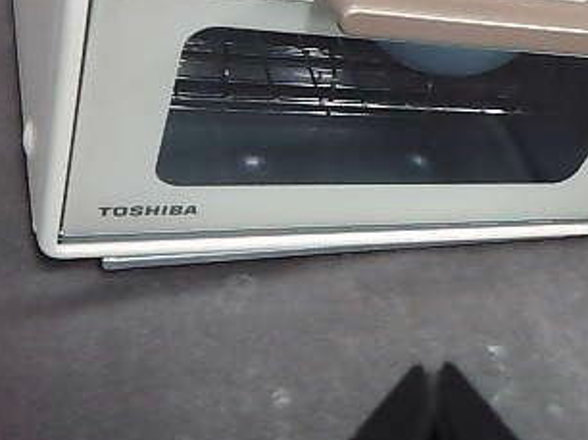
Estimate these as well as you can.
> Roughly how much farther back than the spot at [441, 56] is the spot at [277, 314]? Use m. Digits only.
0.081
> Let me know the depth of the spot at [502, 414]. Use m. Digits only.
0.443
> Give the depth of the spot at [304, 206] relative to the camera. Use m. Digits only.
0.426
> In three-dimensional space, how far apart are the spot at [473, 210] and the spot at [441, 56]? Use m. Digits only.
0.121
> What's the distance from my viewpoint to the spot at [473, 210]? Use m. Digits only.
0.465
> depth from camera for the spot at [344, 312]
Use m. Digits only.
0.461
